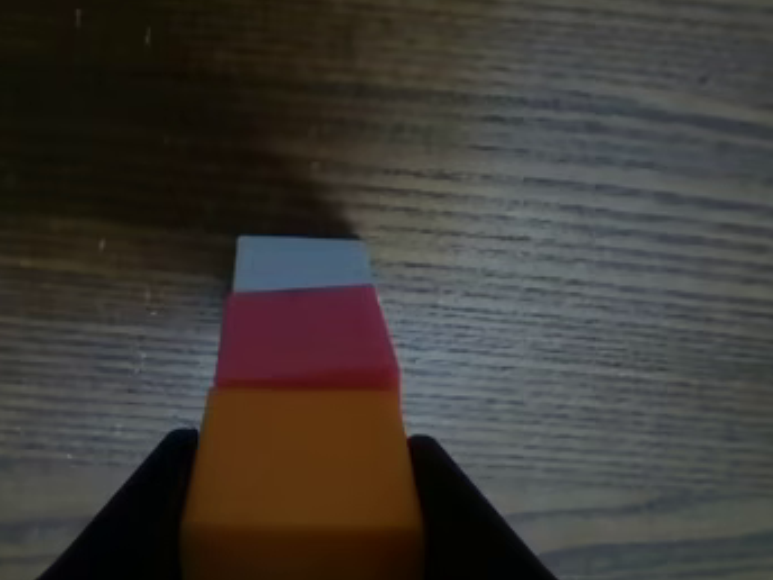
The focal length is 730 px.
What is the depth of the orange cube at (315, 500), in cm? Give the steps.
Physical size ≈ 2.5 cm
Opposite edges: (187, 500), (416, 500)
Size in the image = 416 - 187 = 229 px
Depth = focal length * physical size / size in the image = 730 * 2.5 / 229 = 8.0 cm
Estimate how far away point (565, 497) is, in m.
0.17
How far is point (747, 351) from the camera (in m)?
0.16
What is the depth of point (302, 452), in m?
0.09
